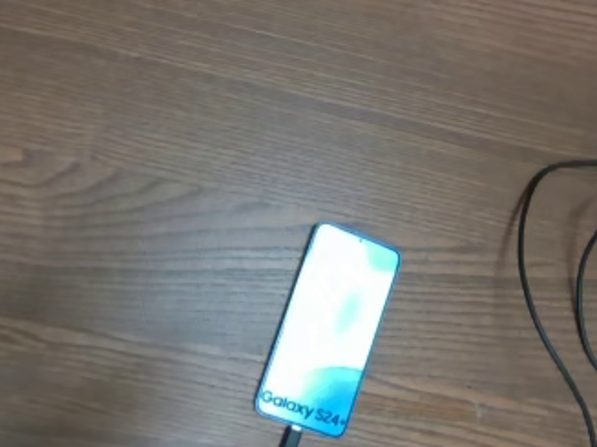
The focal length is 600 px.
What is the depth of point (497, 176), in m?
0.508
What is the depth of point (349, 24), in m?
0.487
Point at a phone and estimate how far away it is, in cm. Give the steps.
Location: (342, 289)
Edges: (298, 424), (361, 235)
Apparent span = sqrt((361 - 298)^2 + (424 - 235)^2) = 199 px
Real span: about 15.6 cm
Distance from the camera = focal length * real span / apparent span = 600 * 15.6 / 199 = 47.0 cm
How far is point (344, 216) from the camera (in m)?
0.480
